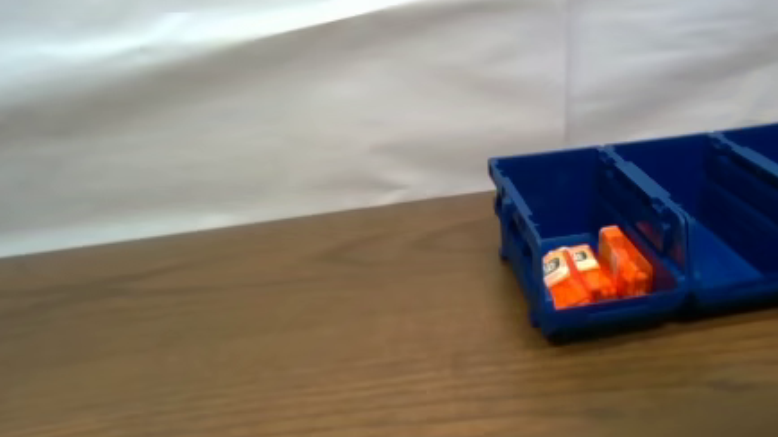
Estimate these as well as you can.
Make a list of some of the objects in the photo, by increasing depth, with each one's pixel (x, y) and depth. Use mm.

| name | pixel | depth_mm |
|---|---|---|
| orange small box | [567, 289] | 402 |
| orange small box | [630, 269] | 402 |
| orange small box | [596, 276] | 408 |

